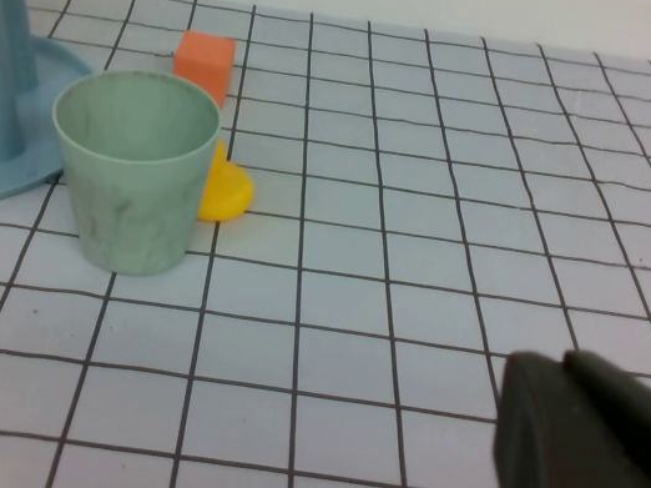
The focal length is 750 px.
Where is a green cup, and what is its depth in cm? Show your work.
Pixel: (137, 131)
Endpoints: (126, 71), (169, 267)
Apparent size = sqrt((169 - 126)^2 + (267 - 71)^2) = 201 px
True size ≈ 9.8 cm
Distance = focal length * true size / apparent size = 750 * 9.8 / 201 = 36.6 cm
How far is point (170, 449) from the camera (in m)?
0.300
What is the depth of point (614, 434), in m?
0.088
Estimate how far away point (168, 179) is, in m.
0.323
